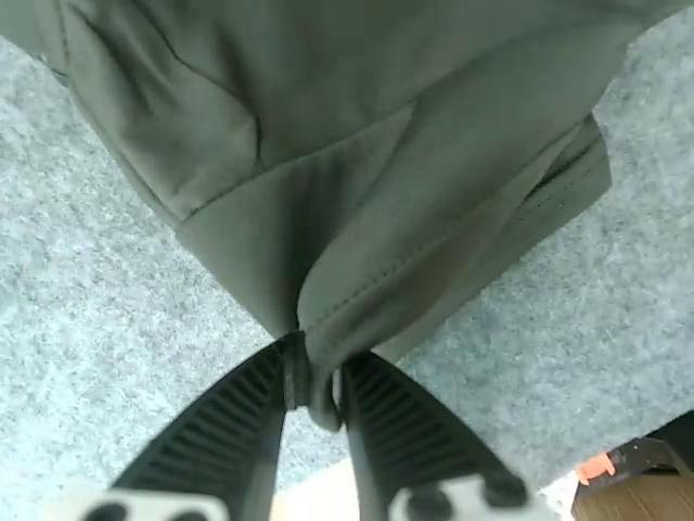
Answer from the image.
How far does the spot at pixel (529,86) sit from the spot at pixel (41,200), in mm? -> Around 176 mm, point to point.
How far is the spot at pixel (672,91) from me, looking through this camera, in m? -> About 0.173 m.
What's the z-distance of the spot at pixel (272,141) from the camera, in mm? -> Close to 164 mm.
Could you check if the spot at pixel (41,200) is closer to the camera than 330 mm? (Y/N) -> Y
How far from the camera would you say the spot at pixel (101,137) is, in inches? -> I'd estimate 6.6 in.
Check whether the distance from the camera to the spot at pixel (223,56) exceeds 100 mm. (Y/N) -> Y
